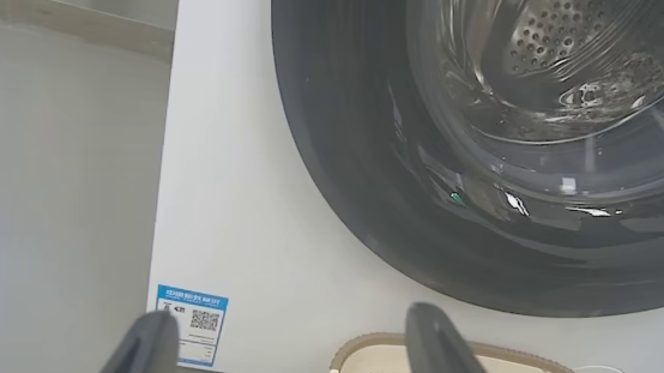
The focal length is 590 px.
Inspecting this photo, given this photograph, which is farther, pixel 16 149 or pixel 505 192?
pixel 16 149

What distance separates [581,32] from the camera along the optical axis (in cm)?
45.6

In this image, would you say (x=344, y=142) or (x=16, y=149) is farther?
(x=16, y=149)

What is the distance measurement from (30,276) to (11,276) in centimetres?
1.9

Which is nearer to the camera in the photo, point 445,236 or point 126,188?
point 445,236

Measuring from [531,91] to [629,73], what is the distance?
7.6 cm

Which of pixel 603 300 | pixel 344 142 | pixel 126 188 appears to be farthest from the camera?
pixel 126 188

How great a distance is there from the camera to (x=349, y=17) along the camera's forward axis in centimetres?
36.5

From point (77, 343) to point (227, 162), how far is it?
0.954 feet

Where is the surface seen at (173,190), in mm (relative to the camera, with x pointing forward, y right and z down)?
(459, -123, 3)

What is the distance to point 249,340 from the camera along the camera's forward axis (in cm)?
56.5

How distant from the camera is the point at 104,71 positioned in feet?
3.24

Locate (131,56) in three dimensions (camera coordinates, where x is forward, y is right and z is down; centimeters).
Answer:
(103.1, -34.8, -22.3)

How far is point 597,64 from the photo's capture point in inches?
18.52

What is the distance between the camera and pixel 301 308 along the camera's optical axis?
542mm

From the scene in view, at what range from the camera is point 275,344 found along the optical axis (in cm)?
57.0

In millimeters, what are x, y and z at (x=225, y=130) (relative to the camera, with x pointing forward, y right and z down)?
(430, -77, -40)

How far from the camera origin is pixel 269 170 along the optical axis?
0.45m

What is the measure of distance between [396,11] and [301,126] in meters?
0.09

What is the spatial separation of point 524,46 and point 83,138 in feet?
2.11

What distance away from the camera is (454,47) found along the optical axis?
0.44 m

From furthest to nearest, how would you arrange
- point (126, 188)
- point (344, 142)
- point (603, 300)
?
1. point (126, 188)
2. point (603, 300)
3. point (344, 142)

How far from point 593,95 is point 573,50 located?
1.72 inches
